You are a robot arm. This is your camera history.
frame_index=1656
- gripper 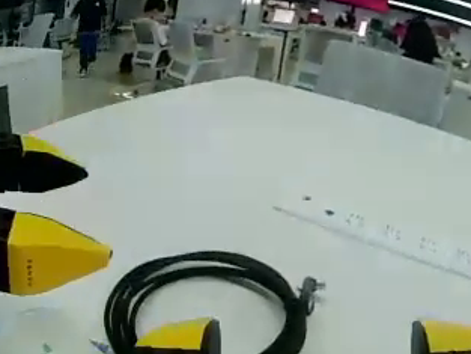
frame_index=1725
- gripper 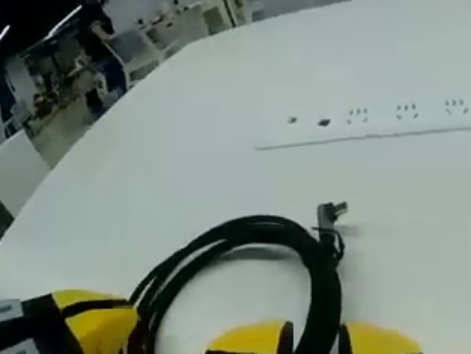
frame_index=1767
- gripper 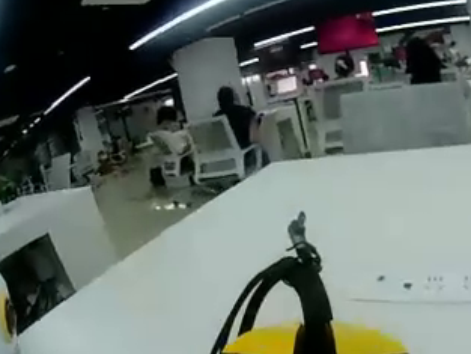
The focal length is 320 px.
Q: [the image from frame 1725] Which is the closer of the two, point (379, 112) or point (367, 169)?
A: point (367, 169)
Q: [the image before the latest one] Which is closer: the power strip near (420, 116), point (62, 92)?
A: the power strip near (420, 116)
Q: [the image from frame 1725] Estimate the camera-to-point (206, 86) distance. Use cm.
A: 48 centimetres
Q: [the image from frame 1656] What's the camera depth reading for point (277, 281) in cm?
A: 23 centimetres
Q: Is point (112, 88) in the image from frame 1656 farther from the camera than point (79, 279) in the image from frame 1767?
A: yes
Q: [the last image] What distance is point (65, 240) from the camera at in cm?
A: 172 centimetres
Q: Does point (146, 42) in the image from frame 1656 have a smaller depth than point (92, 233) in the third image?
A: no
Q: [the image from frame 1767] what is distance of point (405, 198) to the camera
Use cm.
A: 50 centimetres
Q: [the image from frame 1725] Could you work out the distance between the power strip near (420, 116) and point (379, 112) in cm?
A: 4 centimetres
